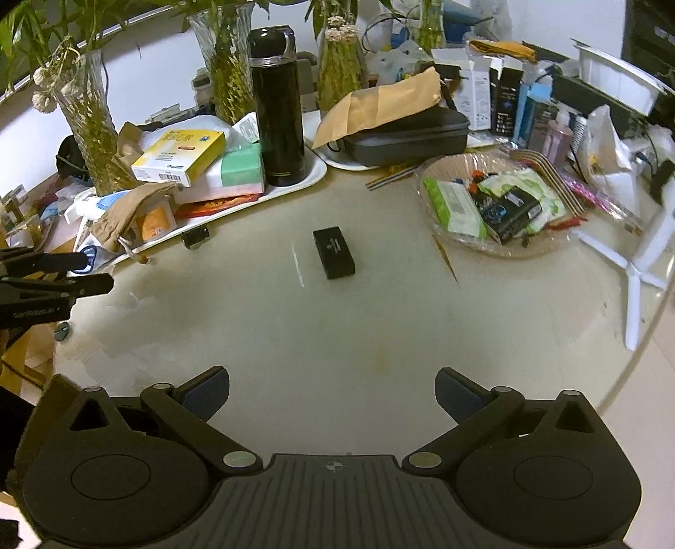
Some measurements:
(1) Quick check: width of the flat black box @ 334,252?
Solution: around 3.3 centimeters
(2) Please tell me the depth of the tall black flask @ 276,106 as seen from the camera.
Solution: around 36.6 centimeters
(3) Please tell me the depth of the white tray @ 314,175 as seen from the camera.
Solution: around 45.8 centimeters
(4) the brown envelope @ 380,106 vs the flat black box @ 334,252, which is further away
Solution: the brown envelope
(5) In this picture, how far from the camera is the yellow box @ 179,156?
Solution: around 36.7 centimeters
